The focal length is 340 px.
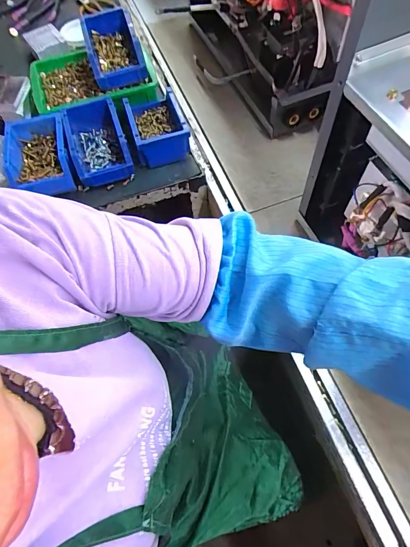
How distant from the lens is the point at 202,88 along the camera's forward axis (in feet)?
2.627

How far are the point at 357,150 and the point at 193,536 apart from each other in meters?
0.594

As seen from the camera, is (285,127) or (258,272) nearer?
(258,272)

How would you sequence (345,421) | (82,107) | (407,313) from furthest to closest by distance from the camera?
1. (82,107)
2. (345,421)
3. (407,313)

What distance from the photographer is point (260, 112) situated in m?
0.733

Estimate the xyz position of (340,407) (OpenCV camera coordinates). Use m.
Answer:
(0.194, 0.192, 0.481)

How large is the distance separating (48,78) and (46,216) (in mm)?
684

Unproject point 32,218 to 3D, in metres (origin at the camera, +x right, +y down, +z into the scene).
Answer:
(-0.111, -0.036, 0.217)

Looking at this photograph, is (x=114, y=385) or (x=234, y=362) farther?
(x=234, y=362)

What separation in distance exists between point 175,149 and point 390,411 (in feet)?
1.836

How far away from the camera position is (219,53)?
88.3 cm

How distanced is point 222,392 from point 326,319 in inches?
17.83

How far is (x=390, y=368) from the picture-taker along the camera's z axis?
219 millimetres

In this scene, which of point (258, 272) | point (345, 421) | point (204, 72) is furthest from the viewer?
point (204, 72)

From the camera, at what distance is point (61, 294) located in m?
0.223

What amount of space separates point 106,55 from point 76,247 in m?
0.643

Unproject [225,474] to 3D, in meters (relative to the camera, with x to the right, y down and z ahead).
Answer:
(0.032, 0.314, 0.531)

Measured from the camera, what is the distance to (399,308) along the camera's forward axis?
0.204 m

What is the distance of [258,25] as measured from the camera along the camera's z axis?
763mm

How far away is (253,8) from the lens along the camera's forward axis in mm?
714

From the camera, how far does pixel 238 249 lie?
27.6 centimetres

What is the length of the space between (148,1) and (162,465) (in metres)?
1.222

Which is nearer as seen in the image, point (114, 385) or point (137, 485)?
point (114, 385)
